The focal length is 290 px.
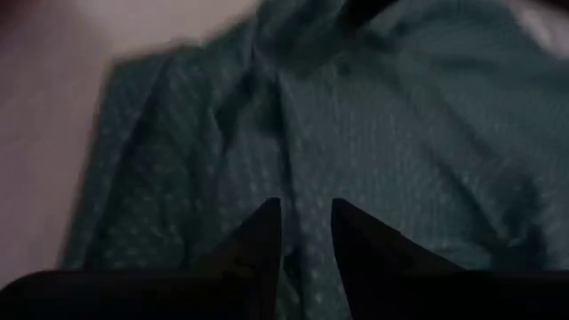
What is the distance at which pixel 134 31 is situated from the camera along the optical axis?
207mm

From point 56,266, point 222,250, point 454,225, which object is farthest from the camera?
point 454,225

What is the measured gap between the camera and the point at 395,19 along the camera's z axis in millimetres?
238

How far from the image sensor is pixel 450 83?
0.26 meters

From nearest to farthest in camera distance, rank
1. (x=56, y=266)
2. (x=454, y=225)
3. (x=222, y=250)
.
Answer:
1. (x=222, y=250)
2. (x=56, y=266)
3. (x=454, y=225)

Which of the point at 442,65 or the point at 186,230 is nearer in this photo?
the point at 186,230

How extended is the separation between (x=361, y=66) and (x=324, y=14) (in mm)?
50

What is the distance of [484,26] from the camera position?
288 millimetres

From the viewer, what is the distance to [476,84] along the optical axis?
26.6 centimetres

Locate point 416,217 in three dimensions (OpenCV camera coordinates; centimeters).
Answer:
(8.8, 3.7, 19.4)

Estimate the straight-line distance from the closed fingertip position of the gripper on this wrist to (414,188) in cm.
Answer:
12.4

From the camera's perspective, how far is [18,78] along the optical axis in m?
0.17

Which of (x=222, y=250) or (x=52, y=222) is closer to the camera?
(x=222, y=250)

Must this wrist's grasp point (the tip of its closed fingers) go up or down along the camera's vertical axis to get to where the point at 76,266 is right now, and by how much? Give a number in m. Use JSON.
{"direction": "down", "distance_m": 0.032}

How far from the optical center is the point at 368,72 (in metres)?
0.24

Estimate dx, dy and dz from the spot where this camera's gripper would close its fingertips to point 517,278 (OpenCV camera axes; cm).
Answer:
(1.9, -0.4, -7.4)

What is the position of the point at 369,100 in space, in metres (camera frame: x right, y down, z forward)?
(0.065, -0.050, 0.227)

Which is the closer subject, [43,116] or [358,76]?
[43,116]

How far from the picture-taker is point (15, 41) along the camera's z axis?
0.18 m

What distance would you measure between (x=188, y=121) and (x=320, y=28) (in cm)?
12.7

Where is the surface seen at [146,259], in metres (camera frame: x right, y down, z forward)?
(-0.070, 0.048, 0.143)

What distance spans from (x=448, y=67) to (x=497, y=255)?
165 mm

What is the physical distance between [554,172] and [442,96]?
11.7cm

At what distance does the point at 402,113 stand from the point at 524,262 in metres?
0.14

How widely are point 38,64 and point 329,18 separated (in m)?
0.20

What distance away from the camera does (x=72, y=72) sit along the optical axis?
0.603 feet

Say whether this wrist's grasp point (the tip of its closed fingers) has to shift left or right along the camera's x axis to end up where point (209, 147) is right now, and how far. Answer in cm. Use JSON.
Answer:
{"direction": "left", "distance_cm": 5.5}
